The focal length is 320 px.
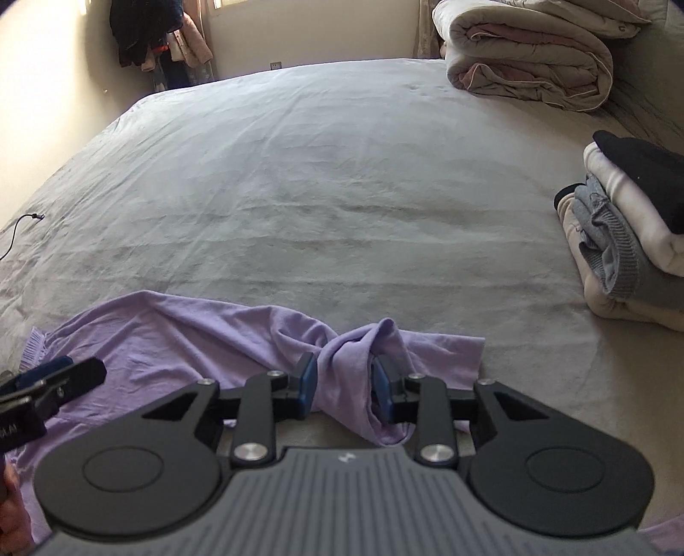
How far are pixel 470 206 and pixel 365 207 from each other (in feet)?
0.41

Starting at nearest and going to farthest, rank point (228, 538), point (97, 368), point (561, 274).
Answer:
1. point (228, 538)
2. point (97, 368)
3. point (561, 274)

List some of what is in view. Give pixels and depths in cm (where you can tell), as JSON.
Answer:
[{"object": "thin cable", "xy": [15, 232]}, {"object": "bed", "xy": [321, 170], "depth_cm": 43.2}, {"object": "lilac garment", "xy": [170, 337], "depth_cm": 26.4}]

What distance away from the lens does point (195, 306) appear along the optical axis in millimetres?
280

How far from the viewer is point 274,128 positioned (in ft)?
1.89

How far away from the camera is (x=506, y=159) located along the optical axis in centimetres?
41.8

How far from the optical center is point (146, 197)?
45.8 cm

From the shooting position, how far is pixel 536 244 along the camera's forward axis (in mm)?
296

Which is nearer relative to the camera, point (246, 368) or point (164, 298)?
point (246, 368)

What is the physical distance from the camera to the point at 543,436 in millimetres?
54

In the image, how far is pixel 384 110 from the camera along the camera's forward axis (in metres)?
0.59

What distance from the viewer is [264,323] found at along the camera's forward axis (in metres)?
0.26

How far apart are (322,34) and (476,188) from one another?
2140mm

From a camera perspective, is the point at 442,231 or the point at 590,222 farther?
the point at 442,231

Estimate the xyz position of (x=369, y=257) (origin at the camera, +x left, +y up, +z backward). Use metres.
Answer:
(-0.024, 0.026, -0.308)

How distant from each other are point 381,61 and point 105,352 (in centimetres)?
128.0

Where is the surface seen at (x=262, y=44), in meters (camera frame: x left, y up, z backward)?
(0.598, 1.743, -1.776)

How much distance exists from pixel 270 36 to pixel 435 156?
2154 millimetres
